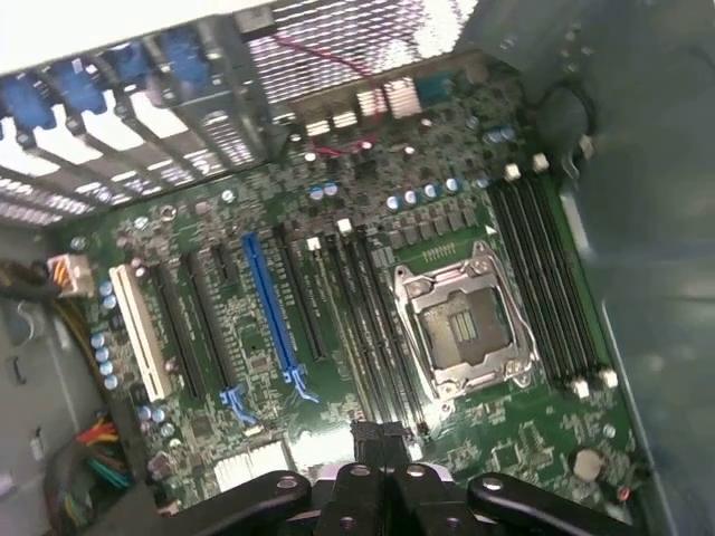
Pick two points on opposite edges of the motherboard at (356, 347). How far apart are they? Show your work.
Actual size ~ 30.7 cm
Edge pixels: (140, 422), (580, 271)
Size in the image = sqrt((580 - 140)**2 + (422 - 271)**2) = 465 px
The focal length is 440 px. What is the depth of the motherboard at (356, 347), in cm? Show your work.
Distance from the camera = focal length * actual size / size in the image = 440 * 30.7 / 465 = 29.0 cm
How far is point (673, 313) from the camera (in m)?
0.24
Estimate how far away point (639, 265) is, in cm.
25.1
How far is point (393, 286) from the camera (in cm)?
29.2
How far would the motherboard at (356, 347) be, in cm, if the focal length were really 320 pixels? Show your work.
Distance from the camera = focal length * actual size / size in the image = 320 * 30.7 / 465 = 21.1 cm
